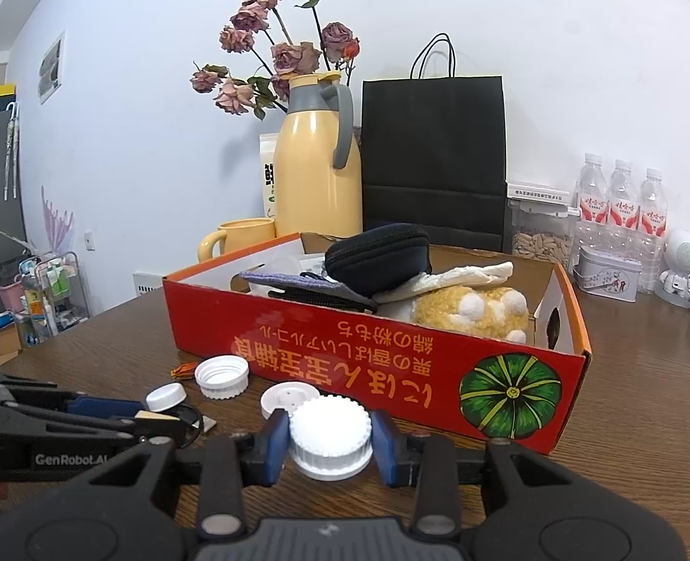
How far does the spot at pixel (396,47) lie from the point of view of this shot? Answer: Its depth is about 25.1 inches.
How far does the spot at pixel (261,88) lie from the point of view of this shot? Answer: Its depth is about 26.1 inches.
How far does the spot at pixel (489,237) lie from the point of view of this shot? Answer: Its depth is about 22.0 inches.
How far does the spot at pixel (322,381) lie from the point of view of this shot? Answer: Its depth is about 9.5 inches.
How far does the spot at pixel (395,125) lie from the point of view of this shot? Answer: Its depth is about 23.4 inches.
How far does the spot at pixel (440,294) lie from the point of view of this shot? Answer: Its depth is about 9.8 inches.
